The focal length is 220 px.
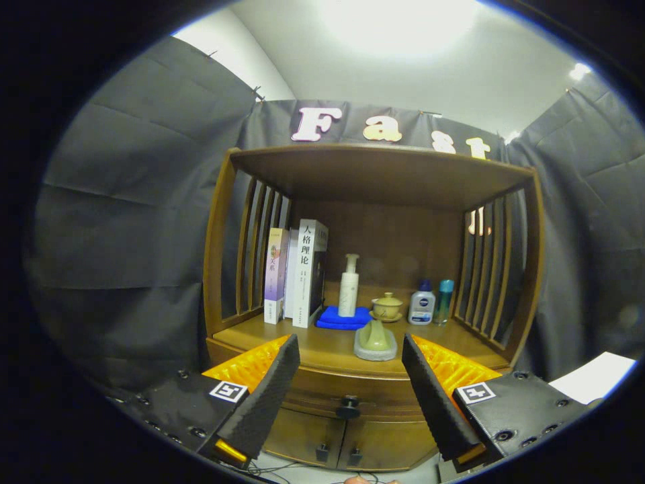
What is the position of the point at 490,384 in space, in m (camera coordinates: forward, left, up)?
(0.050, -0.064, -0.067)

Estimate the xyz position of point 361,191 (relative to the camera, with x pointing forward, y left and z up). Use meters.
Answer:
(0.529, -0.093, 0.146)

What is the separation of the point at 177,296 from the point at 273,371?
33.51 inches

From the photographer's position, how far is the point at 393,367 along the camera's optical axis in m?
0.275

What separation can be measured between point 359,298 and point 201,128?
45.11 inches

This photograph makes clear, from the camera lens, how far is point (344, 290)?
517mm

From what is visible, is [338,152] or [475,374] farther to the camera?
[338,152]

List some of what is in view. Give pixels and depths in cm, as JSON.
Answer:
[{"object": "folded blue cloth", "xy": [338, 322], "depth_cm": 45.0}, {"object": "scrub brush", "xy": [375, 343], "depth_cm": 30.8}, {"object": "wooden cabinet", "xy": [373, 290], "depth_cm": 60.3}, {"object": "small white-and-blue bottle", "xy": [420, 306], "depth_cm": 48.1}]

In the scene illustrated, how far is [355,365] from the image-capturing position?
284 millimetres

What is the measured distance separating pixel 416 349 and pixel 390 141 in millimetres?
1365

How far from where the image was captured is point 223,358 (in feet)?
1.002

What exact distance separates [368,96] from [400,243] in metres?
1.976

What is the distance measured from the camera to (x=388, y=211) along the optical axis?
62.5cm

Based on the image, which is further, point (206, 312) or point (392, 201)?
point (392, 201)

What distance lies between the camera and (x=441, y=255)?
571mm

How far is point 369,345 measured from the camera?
30.8cm

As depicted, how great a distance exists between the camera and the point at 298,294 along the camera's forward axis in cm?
44.6

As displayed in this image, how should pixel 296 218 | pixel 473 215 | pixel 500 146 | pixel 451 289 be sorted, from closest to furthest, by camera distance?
pixel 451 289
pixel 473 215
pixel 296 218
pixel 500 146
